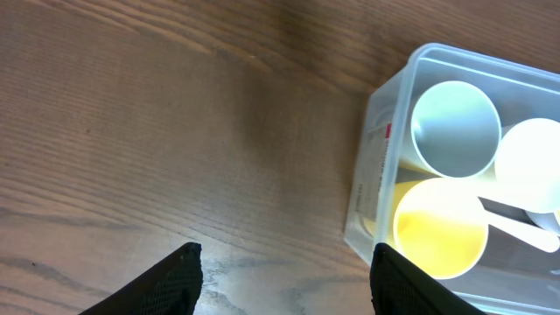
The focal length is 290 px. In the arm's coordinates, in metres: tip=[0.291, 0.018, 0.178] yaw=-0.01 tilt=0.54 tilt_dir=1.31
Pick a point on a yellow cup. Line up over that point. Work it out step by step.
Yellow cup: pixel (438, 234)
Going straight down, the gripper lands at: (251, 205)
Error right in the picture ~ 0.155 m
Error up in the picture ~ -0.020 m
Picture right, in the arm's axes = (cos(yaw), sin(yaw)) = (cos(-0.01), sin(-0.01)) = (1.000, -0.010)
Picture up, in the arm's axes = (-sin(yaw), cos(yaw)) = (0.010, 1.000)
Move = error right * picture right + error up * picture up = 0.155 * (1.000, -0.010) + (-0.020) * (0.010, 1.000) = (0.155, -0.022) m
New position = tip + move = (0.291, 0.018) + (0.155, -0.022) = (0.446, -0.004) m
Distance to move = sqrt(0.155**2 + (-0.022)**2) = 0.157 m
Lined up to begin with (within 0.02 m)? 0.157 >= 0.02, so no
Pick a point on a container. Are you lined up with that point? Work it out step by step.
Container: pixel (510, 285)
Going straight down, the gripper lands at: (251, 205)
Error right in the picture ~ 0.287 m
Error up in the picture ~ -0.091 m
Picture right, in the arm's axes = (cos(yaw), sin(yaw)) = (cos(-0.01), sin(-0.01)) = (1.000, -0.010)
Picture up, in the arm's axes = (-sin(yaw), cos(yaw)) = (0.010, 1.000)
Move = error right * picture right + error up * picture up = 0.287 * (1.000, -0.010) + (-0.091) * (0.010, 1.000) = (0.286, -0.094) m
New position = tip + move = (0.291, 0.018) + (0.286, -0.094) = (0.577, -0.076) m
Distance to move = sqrt(0.286**2 + (-0.094)**2) = 0.301 m
Lined up (within 0.02 m)? 0.301 >= 0.02, so no
